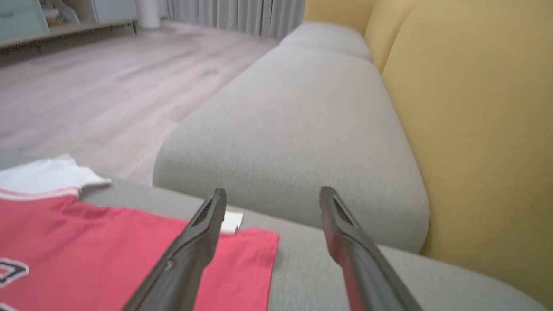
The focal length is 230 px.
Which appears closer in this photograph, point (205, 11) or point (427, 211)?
point (427, 211)

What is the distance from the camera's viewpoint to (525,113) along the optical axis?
0.326 m

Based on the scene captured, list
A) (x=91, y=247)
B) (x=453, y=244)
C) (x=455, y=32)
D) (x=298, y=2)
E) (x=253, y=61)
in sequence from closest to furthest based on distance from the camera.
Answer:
(x=91, y=247), (x=453, y=244), (x=455, y=32), (x=253, y=61), (x=298, y=2)

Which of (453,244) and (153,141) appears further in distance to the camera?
(153,141)

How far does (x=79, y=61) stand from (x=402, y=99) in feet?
7.035

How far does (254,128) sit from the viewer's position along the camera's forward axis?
1.629ft

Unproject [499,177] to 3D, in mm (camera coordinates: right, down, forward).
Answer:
(326, 32, 338)

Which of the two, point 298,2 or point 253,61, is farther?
point 298,2

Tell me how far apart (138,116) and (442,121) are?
4.088ft

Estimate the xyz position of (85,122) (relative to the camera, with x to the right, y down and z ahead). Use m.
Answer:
(-0.898, -0.158, 1.070)

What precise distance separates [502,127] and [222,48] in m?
2.521

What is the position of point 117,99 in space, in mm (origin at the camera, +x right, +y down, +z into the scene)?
(-887, -313, 1291)

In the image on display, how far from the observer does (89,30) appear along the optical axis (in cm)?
245.8

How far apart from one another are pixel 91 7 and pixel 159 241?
264.6cm

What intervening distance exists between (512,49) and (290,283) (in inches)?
20.30

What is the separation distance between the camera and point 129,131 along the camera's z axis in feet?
3.462

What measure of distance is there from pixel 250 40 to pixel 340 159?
2875 mm

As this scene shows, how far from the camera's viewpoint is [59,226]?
0.756 feet

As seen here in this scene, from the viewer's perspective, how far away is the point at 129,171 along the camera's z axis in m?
0.850

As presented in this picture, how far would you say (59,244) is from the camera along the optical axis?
213mm

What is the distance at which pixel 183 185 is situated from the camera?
441 mm

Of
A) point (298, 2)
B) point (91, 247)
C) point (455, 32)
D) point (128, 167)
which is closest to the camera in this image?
point (91, 247)

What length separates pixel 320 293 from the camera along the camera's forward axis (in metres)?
0.222
